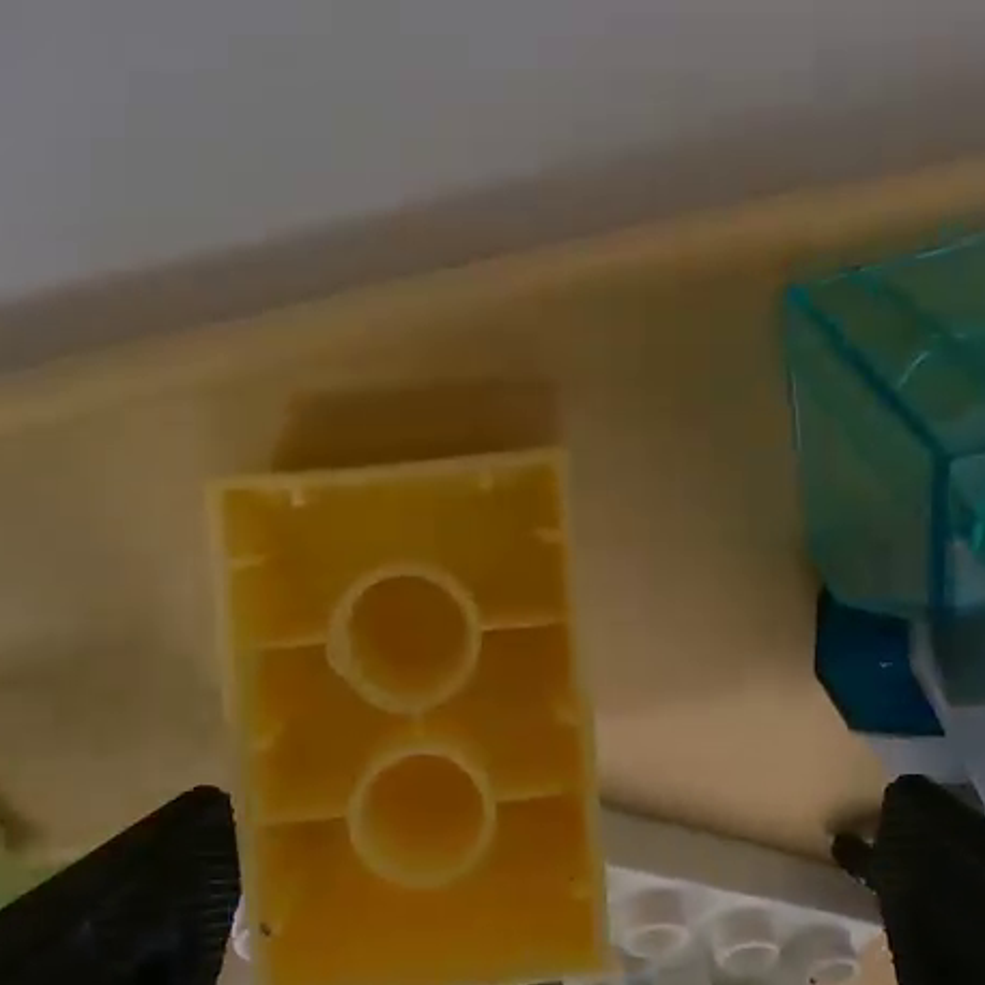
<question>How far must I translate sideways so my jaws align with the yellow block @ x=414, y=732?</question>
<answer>14mm to the left</answer>
